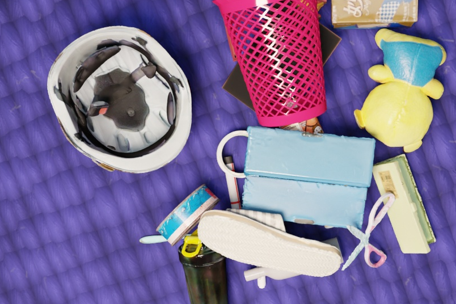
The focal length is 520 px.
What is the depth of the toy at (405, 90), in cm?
96.7
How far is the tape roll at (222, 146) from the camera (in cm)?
102.9
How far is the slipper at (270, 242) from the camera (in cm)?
96.4
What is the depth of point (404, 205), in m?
0.968
